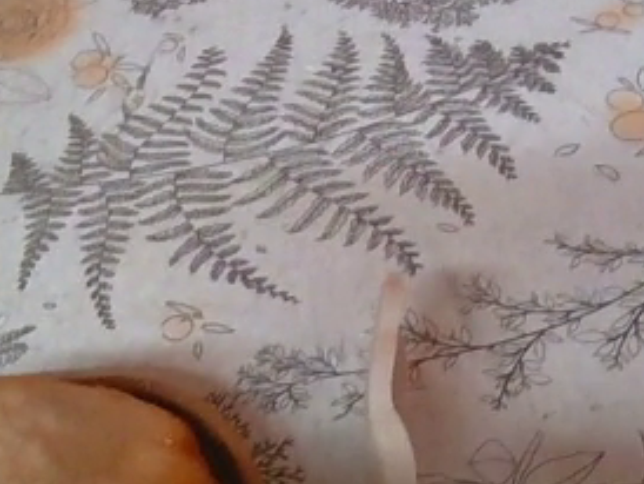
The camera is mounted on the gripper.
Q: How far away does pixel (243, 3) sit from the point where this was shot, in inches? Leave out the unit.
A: 11.4
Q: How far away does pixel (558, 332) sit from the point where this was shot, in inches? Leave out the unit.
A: 7.7
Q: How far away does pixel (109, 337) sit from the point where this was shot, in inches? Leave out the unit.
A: 8.3
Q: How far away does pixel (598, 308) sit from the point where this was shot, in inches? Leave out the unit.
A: 7.8
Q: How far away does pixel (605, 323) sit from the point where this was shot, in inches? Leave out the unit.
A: 7.7
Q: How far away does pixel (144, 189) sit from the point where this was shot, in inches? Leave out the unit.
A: 9.5
